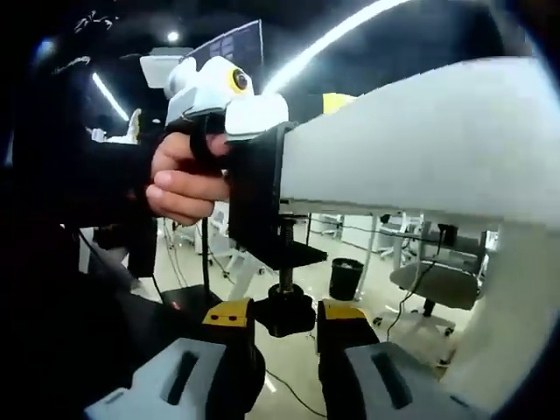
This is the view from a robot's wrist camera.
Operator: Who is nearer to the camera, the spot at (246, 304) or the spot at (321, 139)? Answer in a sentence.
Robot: The spot at (321, 139) sits closer.
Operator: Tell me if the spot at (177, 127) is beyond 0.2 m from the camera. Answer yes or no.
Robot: no
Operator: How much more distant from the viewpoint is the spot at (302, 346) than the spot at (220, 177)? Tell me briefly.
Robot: Roughly 0.631 m.
